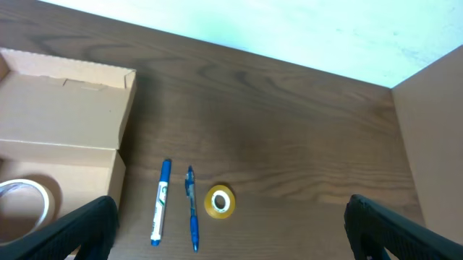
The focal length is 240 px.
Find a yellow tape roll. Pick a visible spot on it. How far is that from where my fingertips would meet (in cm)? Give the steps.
Where the fingertips would meet: pixel (228, 215), depth ≈ 9.5 cm
Yellow tape roll: pixel (219, 212), depth ≈ 41.3 cm
Forward = object depth − fingertip depth = 41.3 − 9.5 = 31.8 cm
Right of the fingertips ≈ -1.7 cm
Down from the fingertips ≈ 11.3 cm
Distance = √(forward² + right² + down²) = √(31.8² + (-1.7)² + 11.3²) = 33.8 cm
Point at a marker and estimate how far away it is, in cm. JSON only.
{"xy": [161, 198], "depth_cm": 40.1}
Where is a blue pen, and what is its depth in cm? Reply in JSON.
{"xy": [190, 175], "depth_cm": 43.8}
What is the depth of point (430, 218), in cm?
52.4
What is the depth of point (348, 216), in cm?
9.4
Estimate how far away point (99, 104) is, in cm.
37.6
